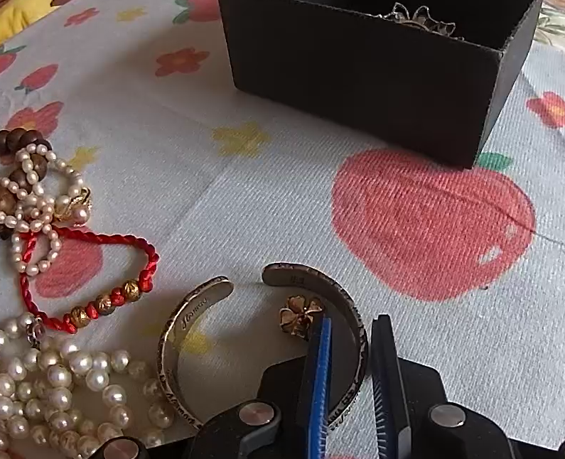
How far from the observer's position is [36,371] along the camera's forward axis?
0.404 feet

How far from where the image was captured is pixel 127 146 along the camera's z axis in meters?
0.201

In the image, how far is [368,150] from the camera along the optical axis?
0.180 m

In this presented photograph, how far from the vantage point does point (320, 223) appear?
15.9cm

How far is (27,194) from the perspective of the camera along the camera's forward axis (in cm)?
17.2

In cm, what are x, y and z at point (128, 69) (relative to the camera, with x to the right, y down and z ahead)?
(-10.0, -9.9, 25.2)

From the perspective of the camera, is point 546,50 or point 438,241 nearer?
point 438,241

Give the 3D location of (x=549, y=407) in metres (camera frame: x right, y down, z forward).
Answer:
(0.077, 0.054, 0.105)

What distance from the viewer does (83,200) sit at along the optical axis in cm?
17.5

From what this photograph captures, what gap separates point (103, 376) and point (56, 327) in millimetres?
35

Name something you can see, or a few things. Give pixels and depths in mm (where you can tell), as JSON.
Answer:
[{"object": "gold clover charm", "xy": [301, 309]}, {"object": "open black box", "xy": [354, 85], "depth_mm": 170}, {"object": "silver cuff bangle", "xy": [178, 332]}]

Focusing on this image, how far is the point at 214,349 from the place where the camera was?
5.20 inches

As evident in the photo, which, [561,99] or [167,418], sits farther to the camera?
[561,99]

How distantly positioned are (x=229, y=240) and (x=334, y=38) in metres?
0.087

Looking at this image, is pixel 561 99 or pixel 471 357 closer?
pixel 471 357

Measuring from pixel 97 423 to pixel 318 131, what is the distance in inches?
5.74

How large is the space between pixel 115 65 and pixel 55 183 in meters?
0.108

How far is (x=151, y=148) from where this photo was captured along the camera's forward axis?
19.7 centimetres
